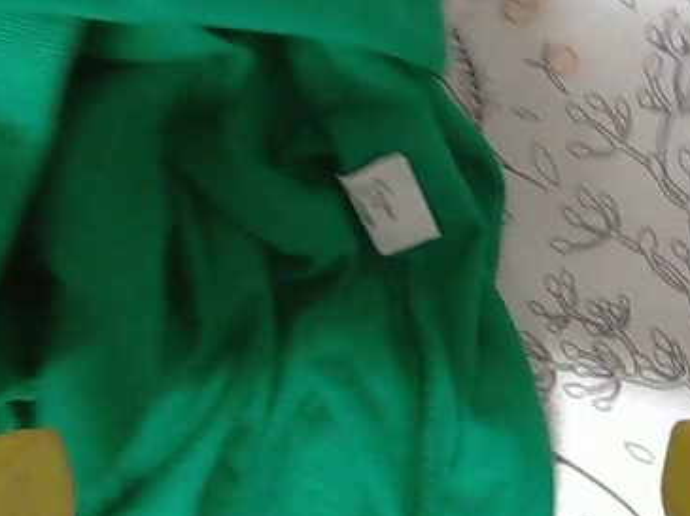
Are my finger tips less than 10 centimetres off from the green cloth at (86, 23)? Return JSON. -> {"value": true}
